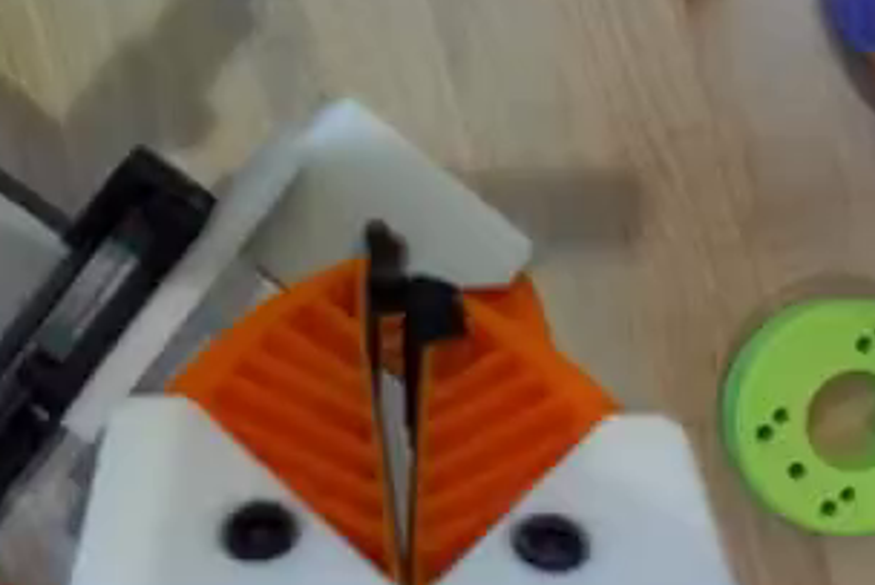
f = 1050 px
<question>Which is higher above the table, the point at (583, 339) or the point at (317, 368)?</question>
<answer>The point at (317, 368)</answer>
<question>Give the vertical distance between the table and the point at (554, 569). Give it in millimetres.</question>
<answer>288 millimetres</answer>
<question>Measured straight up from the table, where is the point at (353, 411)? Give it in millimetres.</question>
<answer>261 millimetres</answer>
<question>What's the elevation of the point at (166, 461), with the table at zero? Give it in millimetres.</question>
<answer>277 millimetres</answer>
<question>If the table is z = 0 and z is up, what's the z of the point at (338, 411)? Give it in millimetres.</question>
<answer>261 millimetres</answer>
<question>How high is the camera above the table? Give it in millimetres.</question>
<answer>394 millimetres</answer>
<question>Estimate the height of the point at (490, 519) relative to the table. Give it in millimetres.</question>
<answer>279 millimetres</answer>
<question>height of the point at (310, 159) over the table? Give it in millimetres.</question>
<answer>182 millimetres</answer>
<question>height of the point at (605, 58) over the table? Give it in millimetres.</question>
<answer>0 millimetres</answer>
